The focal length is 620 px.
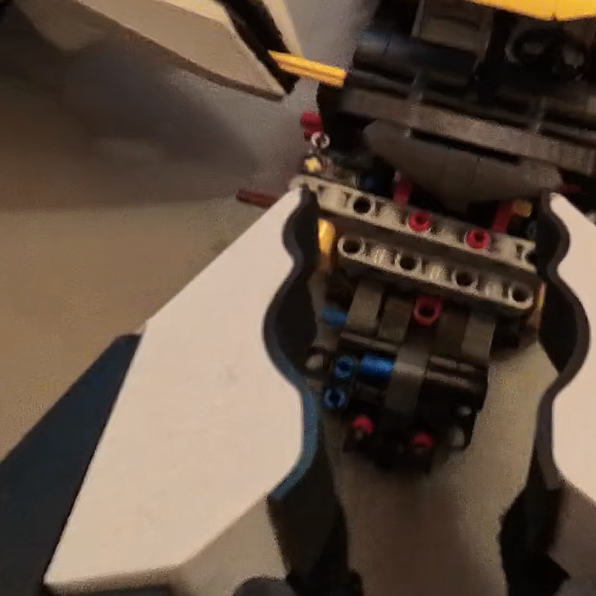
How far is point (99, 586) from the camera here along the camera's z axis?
6.9 centimetres

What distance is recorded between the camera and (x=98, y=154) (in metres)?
0.219

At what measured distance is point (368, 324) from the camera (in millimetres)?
159

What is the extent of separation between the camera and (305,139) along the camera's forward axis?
211mm

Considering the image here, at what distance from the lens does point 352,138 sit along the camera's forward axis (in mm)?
168

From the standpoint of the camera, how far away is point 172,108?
222 mm

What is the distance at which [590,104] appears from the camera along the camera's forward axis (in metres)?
0.148

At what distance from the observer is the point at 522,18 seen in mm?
154

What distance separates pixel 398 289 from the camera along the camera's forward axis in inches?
6.38
